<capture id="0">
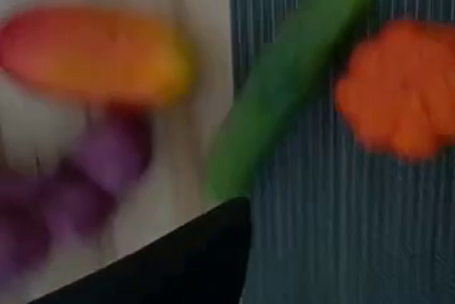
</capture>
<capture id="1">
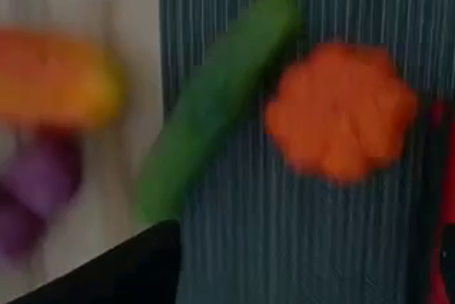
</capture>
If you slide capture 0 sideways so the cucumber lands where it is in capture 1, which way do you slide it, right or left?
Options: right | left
left

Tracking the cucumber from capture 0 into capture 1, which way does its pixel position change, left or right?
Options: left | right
left

